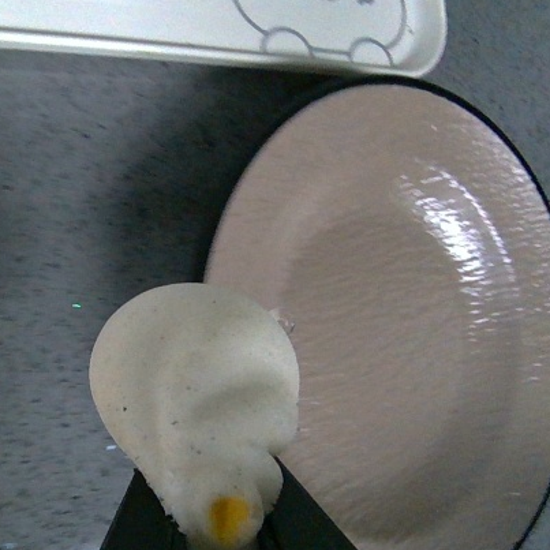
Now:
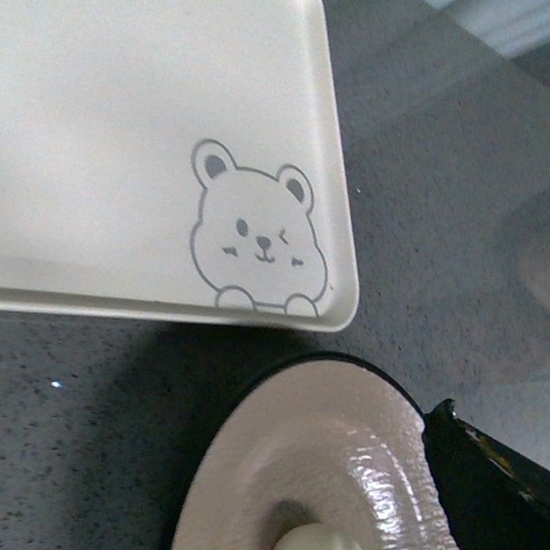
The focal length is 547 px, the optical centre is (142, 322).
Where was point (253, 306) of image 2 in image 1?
[309, 52]
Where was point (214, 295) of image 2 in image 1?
[259, 38]
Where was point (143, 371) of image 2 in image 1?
[181, 124]
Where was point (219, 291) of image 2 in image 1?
[265, 33]
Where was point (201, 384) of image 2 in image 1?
[249, 139]
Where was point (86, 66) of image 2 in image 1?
out of view
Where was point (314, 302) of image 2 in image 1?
[388, 48]
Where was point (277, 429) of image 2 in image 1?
[336, 173]
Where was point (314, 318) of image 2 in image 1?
[388, 65]
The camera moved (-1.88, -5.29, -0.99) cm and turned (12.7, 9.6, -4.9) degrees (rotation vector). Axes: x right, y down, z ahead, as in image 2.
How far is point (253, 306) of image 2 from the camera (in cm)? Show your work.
In image 1: (309, 52)
Lens distortion: small
With the camera's turn undone = (309, 52) rotated by (-12.7, -9.6, 4.9) degrees = (219, 206)
Disparity in y = 206 - 306 = -100 px
Pixels from centre = 206 - 322 = -116 px
Depth = (focal length × move down - pixels from centre × move ahead) / disparity = (547 × (-5.29) - (-116) × (-0.99)) / (-100) = (-2893.63 - 114.84) / (-100) = -3008.47 / (-100) = 30.1 cm
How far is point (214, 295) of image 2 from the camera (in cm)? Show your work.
In image 1: (259, 38)
Lens distortion: small
With the camera's turn undone = (259, 38) rotated by (-12.7, -9.6, 4.9) degrees = (176, 189)
Disparity in y = 189 - 295 = -106 px
Pixels from centre = 189 - 322 = -133 px
Depth = (focal length × move down - pixels from centre × move ahead) / disparity = (547 × (-5.29) - (-133) × (-0.99)) / (-106) = (-2893.63 - 131.67) / (-106) = -3025.3 / (-106) = 28.5 cm
